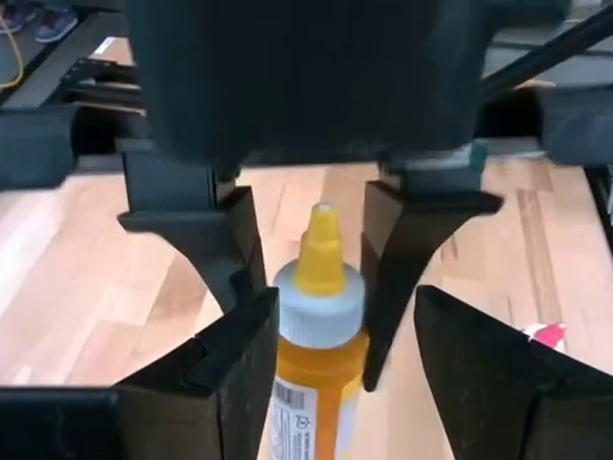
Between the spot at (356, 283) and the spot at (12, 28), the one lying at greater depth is the spot at (12, 28).
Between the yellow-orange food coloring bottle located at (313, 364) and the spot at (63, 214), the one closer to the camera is the yellow-orange food coloring bottle located at (313, 364).
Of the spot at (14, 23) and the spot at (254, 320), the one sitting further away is the spot at (14, 23).
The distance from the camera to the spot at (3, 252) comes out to 18 in.
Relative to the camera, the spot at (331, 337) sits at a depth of 5 in.
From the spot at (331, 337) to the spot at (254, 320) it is 2 in.
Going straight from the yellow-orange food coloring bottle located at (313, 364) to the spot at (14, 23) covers 121 in.
